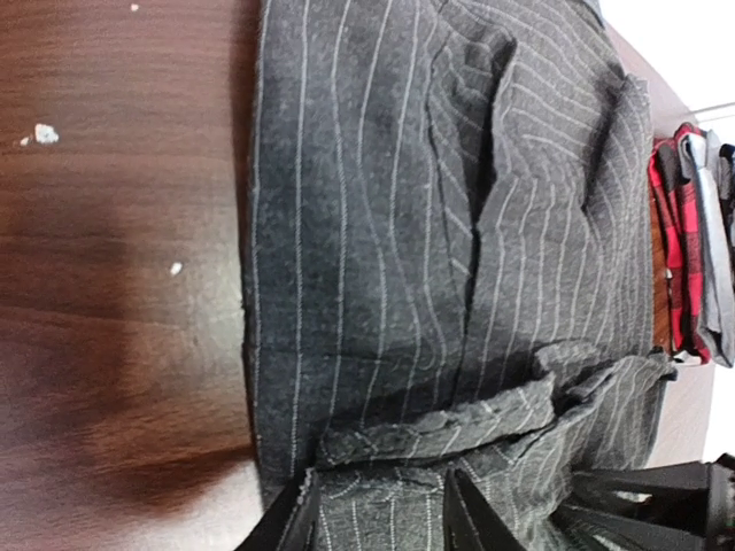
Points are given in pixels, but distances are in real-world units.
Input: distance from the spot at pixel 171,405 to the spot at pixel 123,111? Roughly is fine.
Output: 8 centimeters
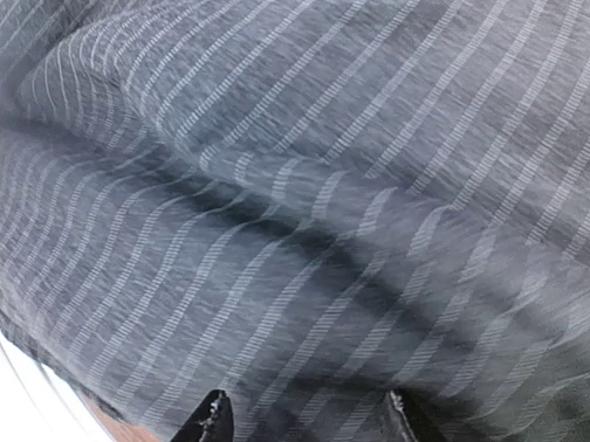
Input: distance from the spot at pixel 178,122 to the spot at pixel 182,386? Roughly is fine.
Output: 9 centimeters
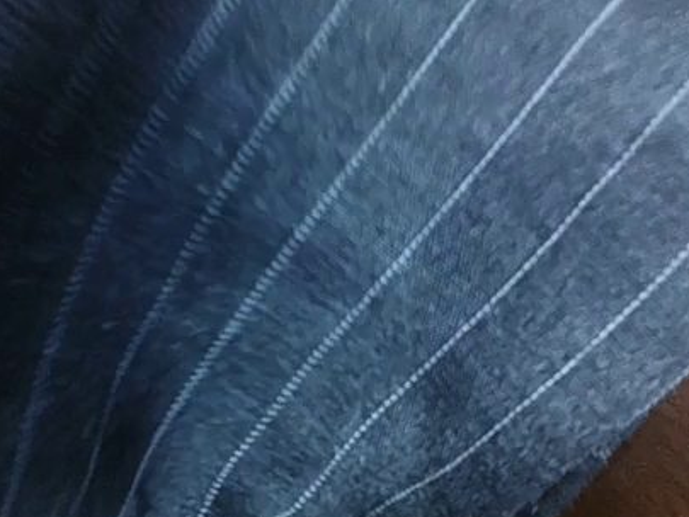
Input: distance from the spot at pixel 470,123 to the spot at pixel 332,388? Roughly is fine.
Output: 5 centimeters
